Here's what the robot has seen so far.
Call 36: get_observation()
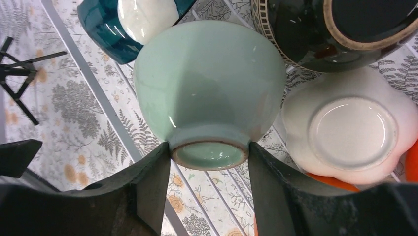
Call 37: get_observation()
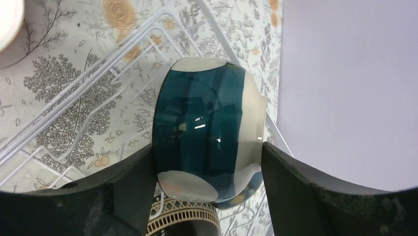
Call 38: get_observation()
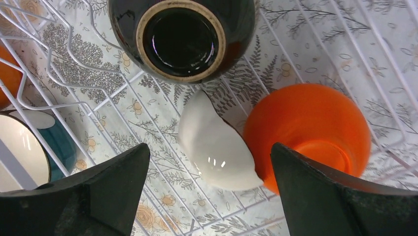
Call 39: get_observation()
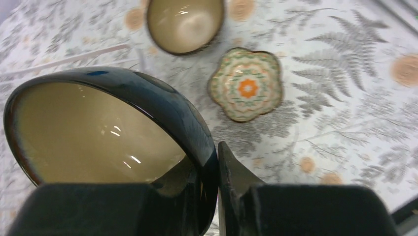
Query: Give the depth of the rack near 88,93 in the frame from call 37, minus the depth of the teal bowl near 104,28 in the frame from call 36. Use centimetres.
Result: 8.1 cm
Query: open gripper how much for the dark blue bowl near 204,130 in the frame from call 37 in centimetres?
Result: approx. 6.7 cm
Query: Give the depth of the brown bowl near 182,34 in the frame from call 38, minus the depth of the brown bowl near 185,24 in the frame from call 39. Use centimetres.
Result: -21.0 cm
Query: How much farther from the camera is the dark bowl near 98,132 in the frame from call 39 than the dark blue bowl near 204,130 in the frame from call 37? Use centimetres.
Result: 3.7 cm
